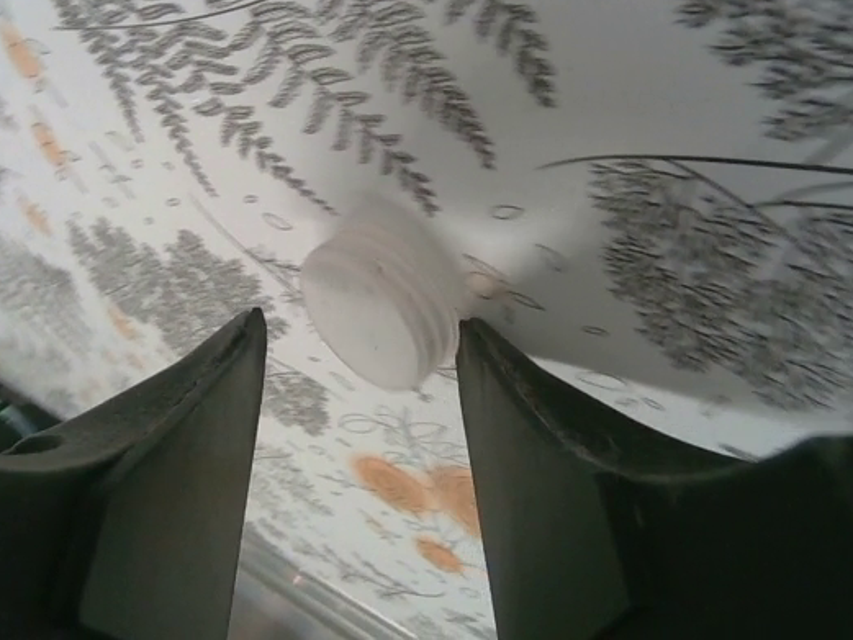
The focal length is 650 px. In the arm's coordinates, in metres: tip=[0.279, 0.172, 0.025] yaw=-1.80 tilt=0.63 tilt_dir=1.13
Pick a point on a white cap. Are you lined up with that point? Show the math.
White cap: at (379, 293)
Going straight down, the gripper lands at: (372, 315)
Gap right in the image ≈ 0.001 m
Gap up in the image ≈ 0.007 m
Image right, in the arm's axes = (cos(yaw), sin(yaw)) = (cos(-1.80), sin(-1.80)) = (-0.227, -0.974)
Image up, in the arm's axes = (-sin(yaw), cos(yaw)) = (0.974, -0.227)
Move = gap right × image right + gap up × image up = 0.001 × (-0.227, -0.974) + 0.007 × (0.974, -0.227) = (0.007, -0.003) m
Target = tip + move = (0.279, 0.172) + (0.007, -0.003) = (0.286, 0.169) m
Distance to move = √(0.007² + (-0.003)²) = 0.008 m
Lined up (within 0.02 m)? 0.008 < 0.02, so yes
